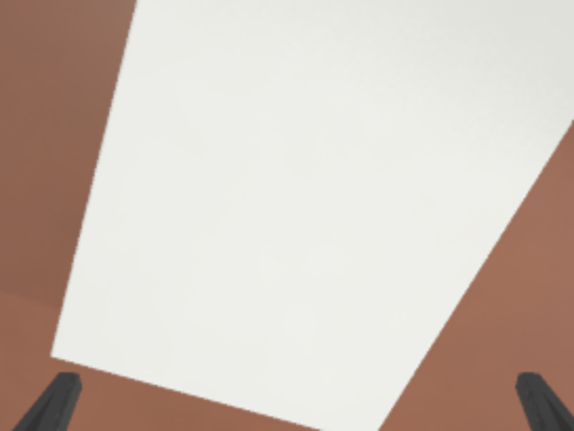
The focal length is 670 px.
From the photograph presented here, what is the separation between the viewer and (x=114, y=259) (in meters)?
0.25

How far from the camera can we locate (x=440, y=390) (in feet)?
1.06

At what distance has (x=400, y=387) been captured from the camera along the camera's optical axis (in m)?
0.28

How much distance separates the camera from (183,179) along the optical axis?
9.33 inches

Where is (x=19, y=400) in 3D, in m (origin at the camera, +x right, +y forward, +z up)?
(-0.132, 0.330, -0.091)

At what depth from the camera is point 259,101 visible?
223mm

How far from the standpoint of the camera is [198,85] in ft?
0.72

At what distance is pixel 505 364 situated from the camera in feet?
1.03

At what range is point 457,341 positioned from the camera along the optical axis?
30.8 cm
